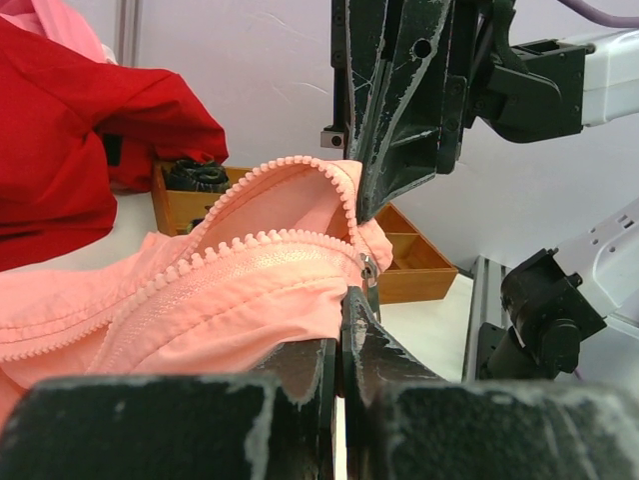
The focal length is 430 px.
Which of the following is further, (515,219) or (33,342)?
(515,219)

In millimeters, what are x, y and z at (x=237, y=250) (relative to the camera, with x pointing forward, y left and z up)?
(115, 21, -3)

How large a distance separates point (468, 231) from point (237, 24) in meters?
0.521

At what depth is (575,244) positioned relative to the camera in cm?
38.5

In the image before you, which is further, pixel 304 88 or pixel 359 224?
pixel 304 88

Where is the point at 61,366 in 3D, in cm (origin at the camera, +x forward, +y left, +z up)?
(22.3, 12.9, -6.3)

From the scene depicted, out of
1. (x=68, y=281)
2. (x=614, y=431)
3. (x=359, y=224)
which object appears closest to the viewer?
(x=614, y=431)

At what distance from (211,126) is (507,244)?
49.9 cm

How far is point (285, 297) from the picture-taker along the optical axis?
0.111 m

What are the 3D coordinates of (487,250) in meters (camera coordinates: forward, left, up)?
(0.719, -0.288, -0.018)

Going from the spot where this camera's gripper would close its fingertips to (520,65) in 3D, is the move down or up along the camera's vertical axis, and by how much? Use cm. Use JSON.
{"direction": "up", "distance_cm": 12.9}

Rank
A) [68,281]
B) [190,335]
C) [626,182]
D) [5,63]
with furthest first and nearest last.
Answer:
[626,182] > [5,63] > [68,281] > [190,335]

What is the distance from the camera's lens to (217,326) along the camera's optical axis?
109mm

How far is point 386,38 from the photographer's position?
0.640ft

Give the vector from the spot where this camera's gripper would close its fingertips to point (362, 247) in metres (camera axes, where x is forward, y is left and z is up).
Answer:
(0.021, -0.009, 0.016)

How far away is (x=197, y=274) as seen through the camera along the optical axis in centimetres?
11.4

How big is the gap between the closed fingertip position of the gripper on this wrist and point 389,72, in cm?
10.3

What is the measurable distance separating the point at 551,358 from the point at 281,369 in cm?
37.2

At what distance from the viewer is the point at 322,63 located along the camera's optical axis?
699 mm

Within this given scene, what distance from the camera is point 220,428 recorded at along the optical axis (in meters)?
0.032

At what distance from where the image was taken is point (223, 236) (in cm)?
17.9

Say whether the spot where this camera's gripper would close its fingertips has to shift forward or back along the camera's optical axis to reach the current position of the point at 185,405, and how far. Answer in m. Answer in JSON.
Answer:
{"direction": "back", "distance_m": 0.116}

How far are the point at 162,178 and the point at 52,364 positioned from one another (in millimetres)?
360

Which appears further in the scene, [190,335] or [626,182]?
[626,182]

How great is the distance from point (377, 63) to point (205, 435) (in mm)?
187

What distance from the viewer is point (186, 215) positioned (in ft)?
1.722

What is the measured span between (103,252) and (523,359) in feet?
1.462
